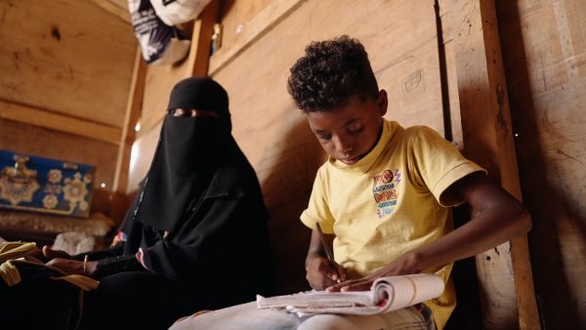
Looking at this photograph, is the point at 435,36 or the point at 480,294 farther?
the point at 435,36

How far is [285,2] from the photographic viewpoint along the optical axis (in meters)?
2.01

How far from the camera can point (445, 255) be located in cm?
79

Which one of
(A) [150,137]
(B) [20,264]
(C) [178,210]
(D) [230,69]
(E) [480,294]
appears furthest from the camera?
(A) [150,137]

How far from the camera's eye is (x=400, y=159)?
3.31 feet

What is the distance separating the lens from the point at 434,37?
1.24 metres

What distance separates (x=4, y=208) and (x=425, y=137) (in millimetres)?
2764

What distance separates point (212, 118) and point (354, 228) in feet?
3.06

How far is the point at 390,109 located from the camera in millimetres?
1358

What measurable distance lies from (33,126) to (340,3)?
269 centimetres

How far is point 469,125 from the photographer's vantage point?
106cm

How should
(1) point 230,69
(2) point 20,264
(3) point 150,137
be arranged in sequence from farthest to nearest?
(3) point 150,137
(1) point 230,69
(2) point 20,264

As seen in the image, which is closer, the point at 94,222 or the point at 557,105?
the point at 557,105

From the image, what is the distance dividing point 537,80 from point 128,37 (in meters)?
3.57

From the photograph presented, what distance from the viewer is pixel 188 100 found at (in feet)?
5.78

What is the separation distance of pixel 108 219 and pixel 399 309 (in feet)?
9.18

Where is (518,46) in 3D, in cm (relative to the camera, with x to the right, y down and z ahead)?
(62, -33, 109)

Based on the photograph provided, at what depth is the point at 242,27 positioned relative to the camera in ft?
7.86

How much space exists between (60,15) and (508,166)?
3.61 meters

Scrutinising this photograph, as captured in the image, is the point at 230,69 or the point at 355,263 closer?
the point at 355,263

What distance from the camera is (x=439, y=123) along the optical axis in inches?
46.0

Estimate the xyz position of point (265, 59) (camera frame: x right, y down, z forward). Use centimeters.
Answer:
(-15, -57, 214)

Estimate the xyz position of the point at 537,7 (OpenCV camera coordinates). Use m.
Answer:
(0.65, -0.42, 1.06)
